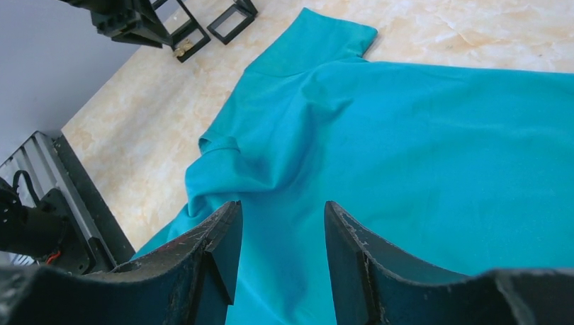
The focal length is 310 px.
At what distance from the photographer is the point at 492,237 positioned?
255 millimetres

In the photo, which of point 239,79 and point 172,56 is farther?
point 172,56

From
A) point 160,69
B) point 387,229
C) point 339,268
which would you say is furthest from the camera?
point 160,69

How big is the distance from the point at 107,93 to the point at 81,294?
67.7 cm

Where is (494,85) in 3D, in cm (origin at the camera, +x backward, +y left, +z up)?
(-31.1, -21.4, 7.9)

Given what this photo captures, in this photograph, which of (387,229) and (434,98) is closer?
(387,229)

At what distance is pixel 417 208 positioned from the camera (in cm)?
28.9

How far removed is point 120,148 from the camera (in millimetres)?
512

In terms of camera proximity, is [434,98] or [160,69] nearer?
[434,98]

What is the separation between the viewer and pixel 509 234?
25.1 cm

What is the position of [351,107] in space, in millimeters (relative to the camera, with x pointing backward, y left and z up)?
(-368, -77, 65)

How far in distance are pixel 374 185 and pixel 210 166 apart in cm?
16.5

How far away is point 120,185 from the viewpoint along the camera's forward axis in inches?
18.49

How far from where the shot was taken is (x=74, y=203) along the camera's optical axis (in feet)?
1.602

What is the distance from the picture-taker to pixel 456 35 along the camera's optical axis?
362 mm

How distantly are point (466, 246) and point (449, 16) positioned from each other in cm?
28.5

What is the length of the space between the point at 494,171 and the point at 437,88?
109 mm

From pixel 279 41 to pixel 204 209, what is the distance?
30.6 centimetres

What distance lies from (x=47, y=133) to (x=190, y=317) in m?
0.770

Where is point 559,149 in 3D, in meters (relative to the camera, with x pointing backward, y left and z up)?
(-0.264, -0.239, 0.011)

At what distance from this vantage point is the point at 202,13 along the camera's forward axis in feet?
1.990

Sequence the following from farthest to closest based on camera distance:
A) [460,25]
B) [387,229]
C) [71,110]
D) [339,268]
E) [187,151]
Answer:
[71,110] > [187,151] > [460,25] > [387,229] > [339,268]

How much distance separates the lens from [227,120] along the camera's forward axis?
0.419 metres
